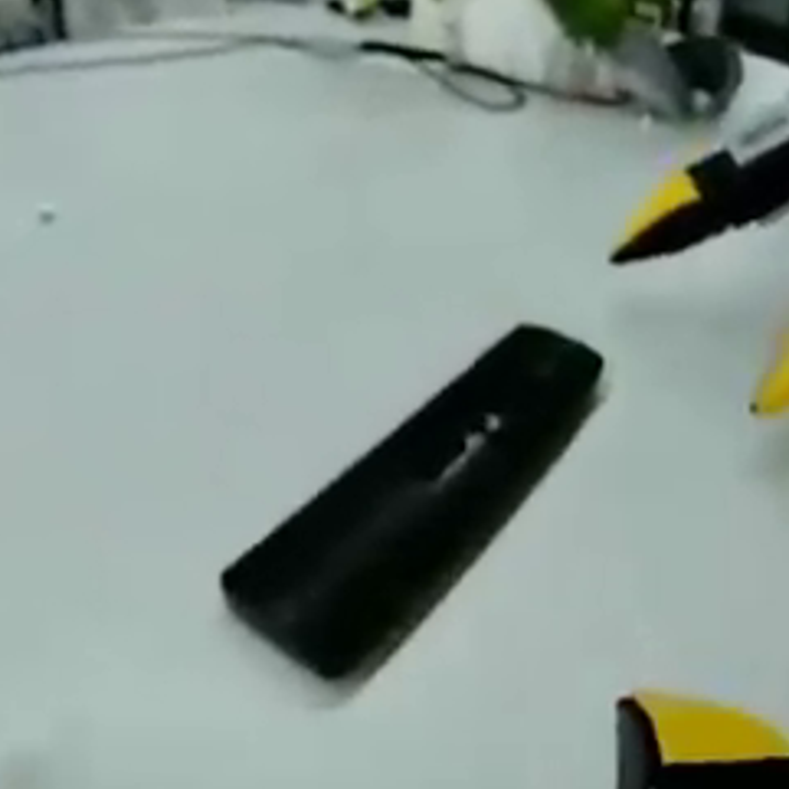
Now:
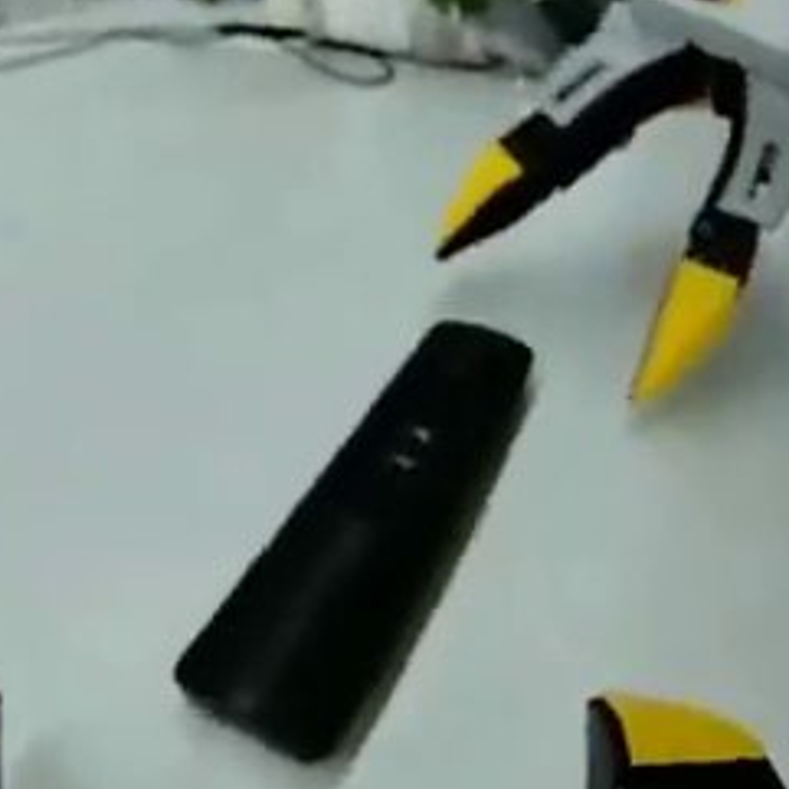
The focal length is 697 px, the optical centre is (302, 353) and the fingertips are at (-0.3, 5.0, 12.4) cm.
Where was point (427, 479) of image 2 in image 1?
[486, 457]
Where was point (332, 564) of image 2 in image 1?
[384, 511]
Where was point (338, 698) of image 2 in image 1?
[366, 628]
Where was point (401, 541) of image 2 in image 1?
[450, 505]
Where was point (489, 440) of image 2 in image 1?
[551, 433]
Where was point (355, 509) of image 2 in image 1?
[414, 471]
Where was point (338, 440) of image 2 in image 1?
[407, 413]
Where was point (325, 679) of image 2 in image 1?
[358, 605]
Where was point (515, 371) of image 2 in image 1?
[585, 376]
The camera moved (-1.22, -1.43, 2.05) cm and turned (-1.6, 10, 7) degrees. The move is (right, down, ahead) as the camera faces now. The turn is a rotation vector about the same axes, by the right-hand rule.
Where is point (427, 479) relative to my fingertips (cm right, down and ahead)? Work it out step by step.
In image 1: (486, 457)
Lens distortion: small
With the camera's turn undone = (486, 457) rotated by (1.6, -10, -7) degrees = (370, 419)
Shift in y = 419 − 479 = -60 px
Pixels from centre = 419 − 353 = 66 px
Depth = (focal length × move down − pixels from centre × move ahead) ÷ shift = (697 × (-1.43) − 66 × 2.05) ÷ (-60) = (-996.71 − 135.3) ÷ (-60) = -1132.01 ÷ (-60) = 18.9 cm
Right of the camera = (x − centre x) × depth ÷ focal length = (427 − 302) × 18.9 ÷ 697 = 3.4 cm
Down from the camera = (y − centre y) × depth ÷ focal length = (479 − 353) × 18.9 ÷ 697 = 3.4 cm
From the fingertips = (right, down, depth) − fingertips = (3.4, 3.4, 18.9) − (-0.3, 5.0, 12.4) = (3.7, -1.6, 6.5) cm
Between the fingers? no
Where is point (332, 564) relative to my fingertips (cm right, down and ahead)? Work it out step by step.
In image 1: (384, 511)
Lens distortion: small
With the camera's turn undone = (384, 511) rotated by (1.6, -10, -7) degrees = (279, 486)
Shift in y = 486 − 564 = -78 px
Pixels from centre = 486 − 353 = 133 px
Depth = (focal length × move down − pixels from centre × move ahead) ÷ shift = (697 × (-1.43) − 133 × 2.05) ÷ (-78) = (-996.71 − 272.65) ÷ (-78) = -1269.36 ÷ (-78) = 16.3 cm
Right of the camera ≈ 0.7 cm
Down from the camera ≈ 5.1 cm
From the fingertips = (right, down, depth) − fingertips = (0.7, 5.1, 16.3) − (-0.3, 5.0, 12.4) = (1.0, 0.1, 3.9) cm
Between the fingers? no
